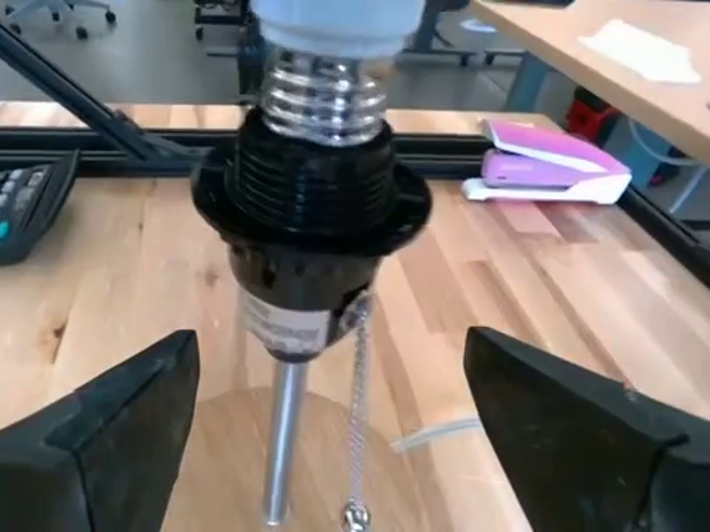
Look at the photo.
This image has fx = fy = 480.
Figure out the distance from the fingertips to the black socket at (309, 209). 3.2 cm.
